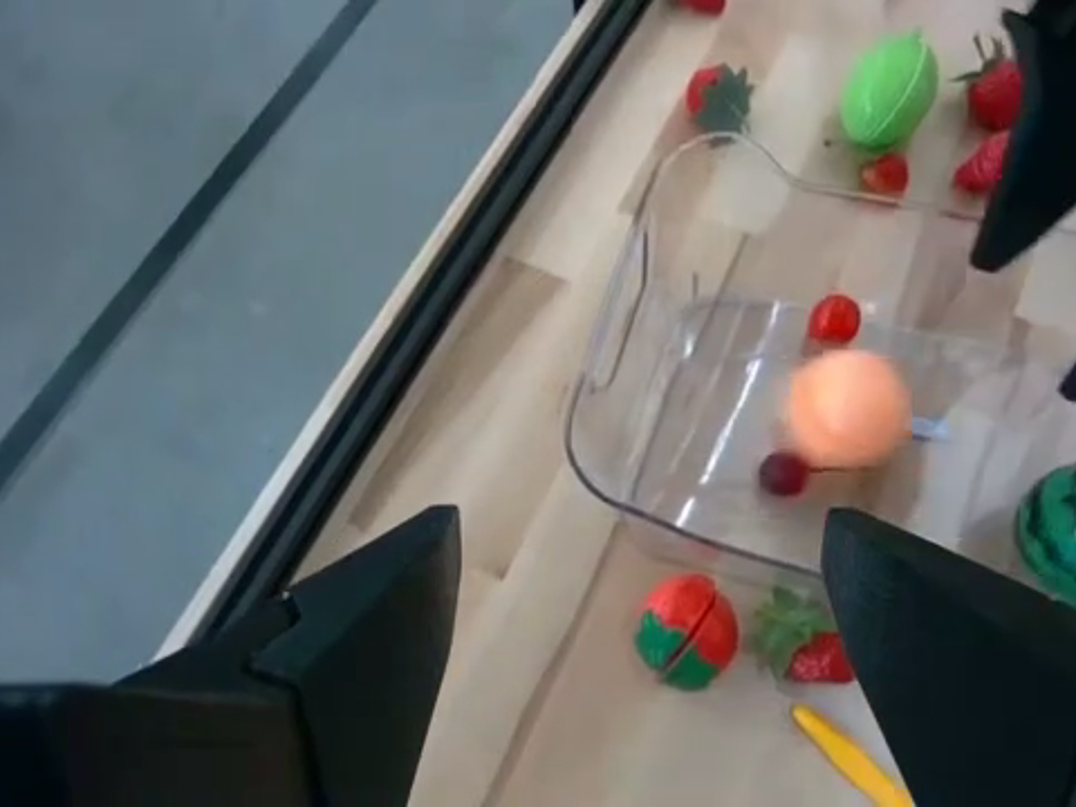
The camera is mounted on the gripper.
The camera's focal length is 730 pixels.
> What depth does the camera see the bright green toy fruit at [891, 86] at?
38.8 cm.
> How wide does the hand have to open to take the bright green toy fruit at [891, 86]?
6.3 cm.
